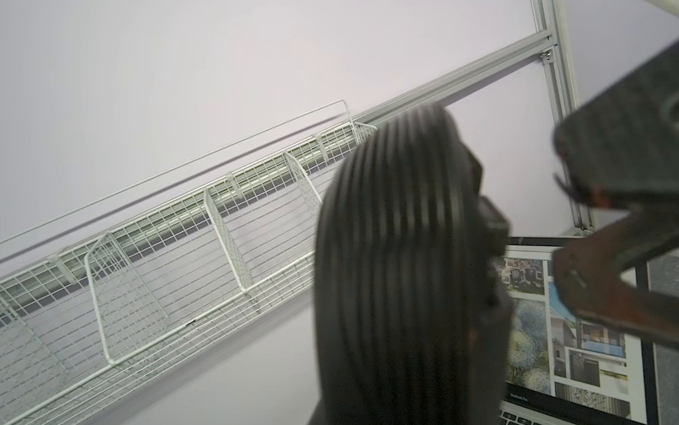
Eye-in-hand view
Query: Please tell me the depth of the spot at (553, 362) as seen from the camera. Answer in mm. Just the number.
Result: 400
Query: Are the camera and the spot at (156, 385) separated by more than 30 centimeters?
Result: Yep
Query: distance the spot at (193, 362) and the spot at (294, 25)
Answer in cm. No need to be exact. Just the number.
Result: 48
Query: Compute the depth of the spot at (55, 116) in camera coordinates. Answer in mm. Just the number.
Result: 434
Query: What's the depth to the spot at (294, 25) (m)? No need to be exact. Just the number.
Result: 0.48
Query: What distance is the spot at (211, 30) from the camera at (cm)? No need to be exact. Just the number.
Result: 46
